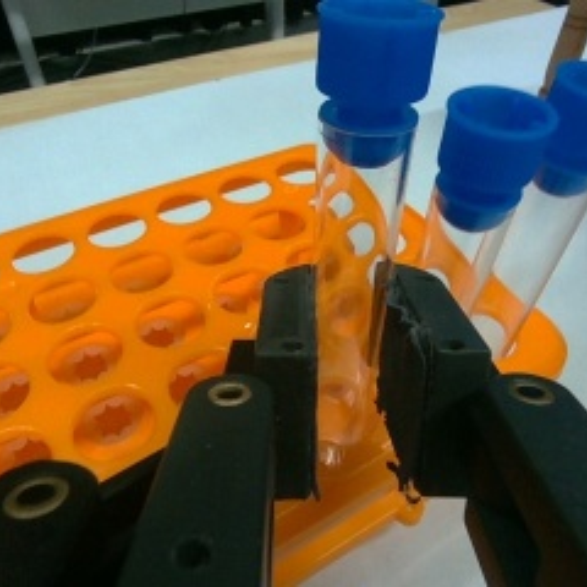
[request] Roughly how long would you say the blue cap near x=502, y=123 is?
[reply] 2.2 centimetres
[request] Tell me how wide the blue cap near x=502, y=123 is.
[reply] 1.5 centimetres
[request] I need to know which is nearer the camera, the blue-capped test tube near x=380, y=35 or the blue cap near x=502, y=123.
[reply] the blue-capped test tube
